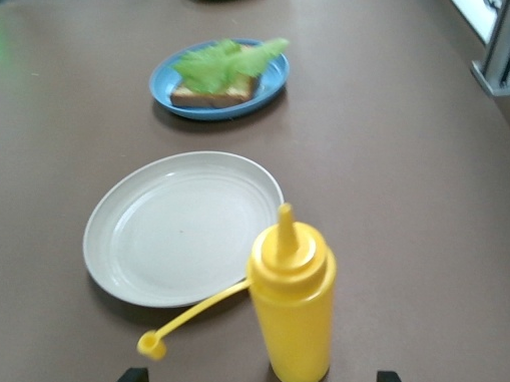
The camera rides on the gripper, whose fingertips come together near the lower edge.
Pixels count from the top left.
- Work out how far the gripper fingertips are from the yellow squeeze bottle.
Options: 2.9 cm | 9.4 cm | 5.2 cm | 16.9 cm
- 5.2 cm
